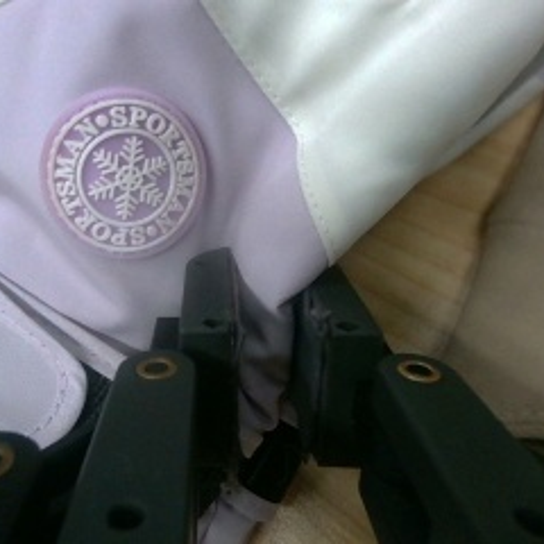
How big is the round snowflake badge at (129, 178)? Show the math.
Actual size ≈ 2.8 cm
Edges: (66, 124), (185, 226)
Size in the image = √((185 − 66)² + (226 − 124)²) = 157 px
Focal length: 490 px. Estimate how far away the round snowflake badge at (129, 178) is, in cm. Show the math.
Distance = focal length × actual size ÷ size in the image = 490 × 2.8 ÷ 157 = 8.7 cm
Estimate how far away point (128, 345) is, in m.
0.094
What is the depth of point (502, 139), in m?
0.127
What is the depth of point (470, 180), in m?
0.126
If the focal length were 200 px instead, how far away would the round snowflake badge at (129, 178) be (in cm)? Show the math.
Distance = focal length × actual size ÷ size in the image = 200 × 2.8 ÷ 157 = 3.6 cm
